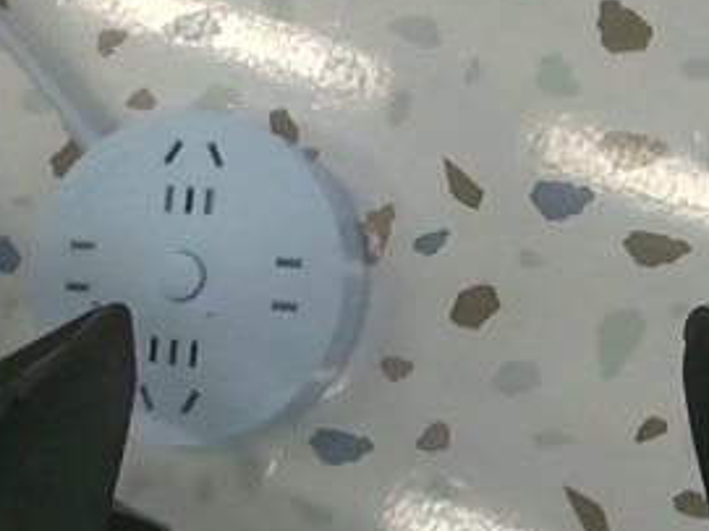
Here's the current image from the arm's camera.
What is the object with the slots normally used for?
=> Plugging in electrical devices
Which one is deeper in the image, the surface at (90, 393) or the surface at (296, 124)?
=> The surface at (296, 124).
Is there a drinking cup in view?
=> No, there isn't.
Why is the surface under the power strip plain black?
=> It isn't plain black; it is pale with brown, green and blue-grey speckles.
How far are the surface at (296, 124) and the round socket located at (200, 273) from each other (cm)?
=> Around 6.1cm.
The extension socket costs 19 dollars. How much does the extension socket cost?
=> The extension socket costs 19 dollars.
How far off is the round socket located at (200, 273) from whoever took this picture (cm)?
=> Around 30.9cm.
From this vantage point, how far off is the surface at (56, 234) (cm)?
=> Around 32.1cm.
